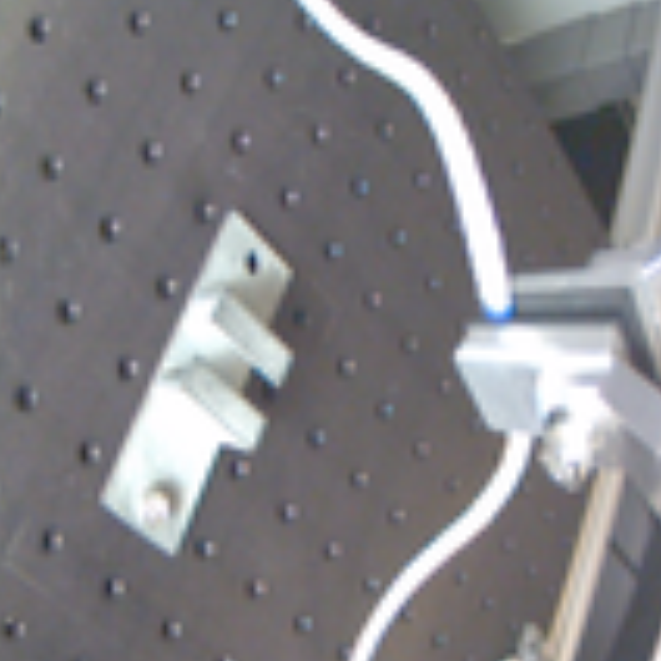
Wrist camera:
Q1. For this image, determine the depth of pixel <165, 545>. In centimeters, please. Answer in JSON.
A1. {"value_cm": 21}

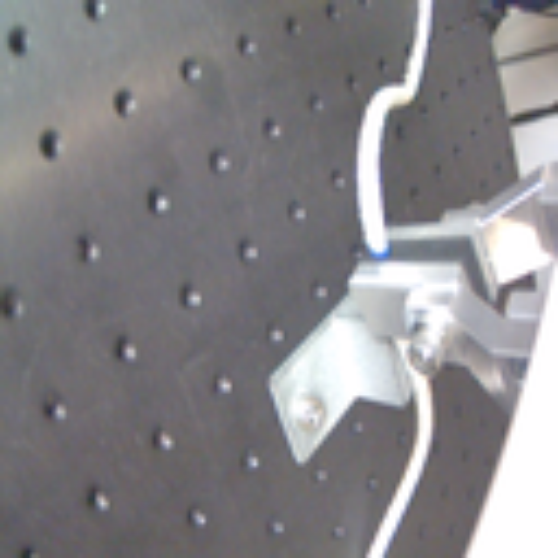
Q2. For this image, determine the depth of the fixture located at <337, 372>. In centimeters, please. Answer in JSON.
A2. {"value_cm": 17}

